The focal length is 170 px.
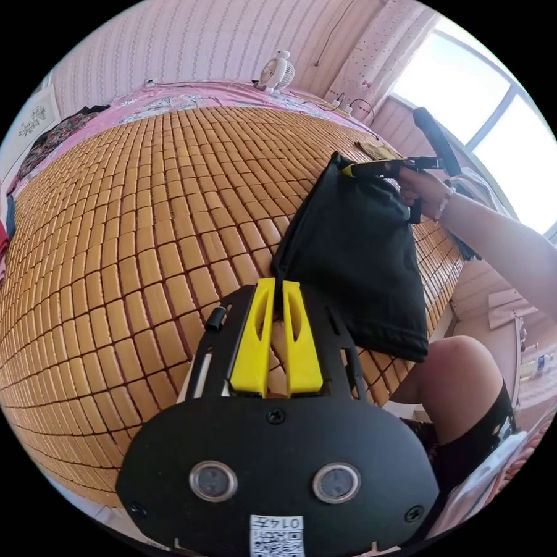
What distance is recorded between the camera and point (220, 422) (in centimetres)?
4.2

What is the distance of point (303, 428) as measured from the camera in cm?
4.2

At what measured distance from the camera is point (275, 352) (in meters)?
0.176

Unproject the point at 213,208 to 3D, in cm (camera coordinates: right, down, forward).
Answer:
(-10.0, -10.8, 24.6)

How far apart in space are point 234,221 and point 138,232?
0.473 ft

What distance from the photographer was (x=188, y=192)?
0.247 metres

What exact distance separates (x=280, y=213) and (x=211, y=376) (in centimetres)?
25.9

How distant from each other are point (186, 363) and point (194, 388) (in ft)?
0.390

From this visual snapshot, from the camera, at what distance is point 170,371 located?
5.57 inches

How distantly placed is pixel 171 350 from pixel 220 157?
37.3 centimetres

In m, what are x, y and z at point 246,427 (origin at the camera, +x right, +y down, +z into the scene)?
(-0.010, 0.047, 0.042)

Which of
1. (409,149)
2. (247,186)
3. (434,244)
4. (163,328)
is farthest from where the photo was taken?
(409,149)

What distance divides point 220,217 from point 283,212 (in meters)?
0.105

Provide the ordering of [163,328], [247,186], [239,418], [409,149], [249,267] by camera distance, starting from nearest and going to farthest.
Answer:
[239,418]
[163,328]
[249,267]
[247,186]
[409,149]

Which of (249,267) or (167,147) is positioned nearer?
(249,267)

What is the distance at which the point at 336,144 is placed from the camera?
524mm

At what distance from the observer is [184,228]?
0.217 m

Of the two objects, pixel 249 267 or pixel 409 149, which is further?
pixel 409 149

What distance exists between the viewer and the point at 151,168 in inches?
10.00

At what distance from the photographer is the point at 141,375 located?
129 mm

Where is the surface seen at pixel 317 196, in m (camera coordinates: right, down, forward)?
(0.068, -0.144, 0.280)

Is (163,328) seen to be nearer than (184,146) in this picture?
Yes

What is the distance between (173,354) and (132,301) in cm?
7.9
